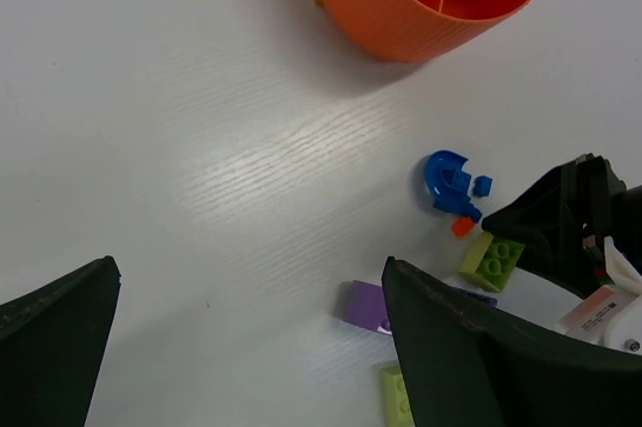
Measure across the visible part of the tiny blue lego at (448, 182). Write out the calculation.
Real span ≈ 5.3 cm
Edges: (441, 151), (457, 214)
Apparent span = sqrt((457 - 441)^2 + (214 - 151)^2) = 65 px
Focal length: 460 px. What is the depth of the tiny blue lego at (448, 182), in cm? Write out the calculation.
Distance from the camera = focal length * real span / apparent span = 460 * 5.3 / 65 = 37.5 cm
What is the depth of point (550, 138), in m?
0.417
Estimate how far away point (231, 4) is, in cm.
34.5
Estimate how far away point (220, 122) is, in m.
0.337
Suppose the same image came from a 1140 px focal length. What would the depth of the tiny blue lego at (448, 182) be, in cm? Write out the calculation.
Distance from the camera = focal length * real span / apparent span = 1140 * 5.3 / 65 = 93.0 cm
